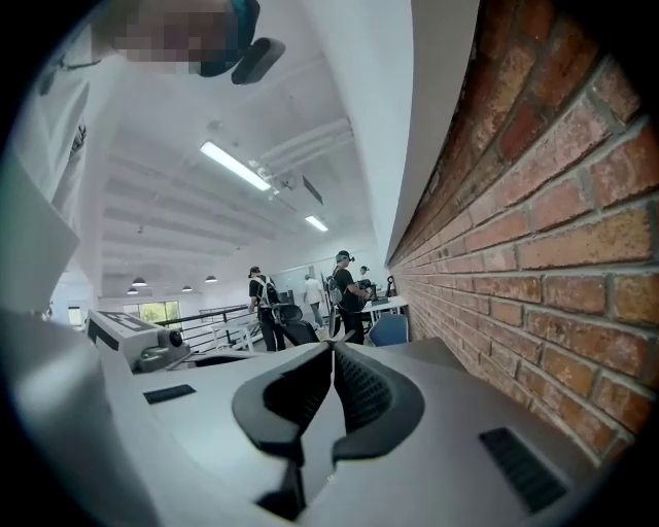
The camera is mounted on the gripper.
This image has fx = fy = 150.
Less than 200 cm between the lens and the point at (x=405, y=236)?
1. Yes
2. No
1
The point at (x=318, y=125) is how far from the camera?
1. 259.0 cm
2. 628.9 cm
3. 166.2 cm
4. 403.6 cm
3
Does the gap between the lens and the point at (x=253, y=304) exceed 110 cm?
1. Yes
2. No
1
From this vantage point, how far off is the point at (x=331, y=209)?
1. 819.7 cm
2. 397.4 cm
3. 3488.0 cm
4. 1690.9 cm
2
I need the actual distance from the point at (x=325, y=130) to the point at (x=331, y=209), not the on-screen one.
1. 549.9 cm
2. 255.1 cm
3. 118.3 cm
2
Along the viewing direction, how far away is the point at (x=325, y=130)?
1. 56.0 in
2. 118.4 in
1
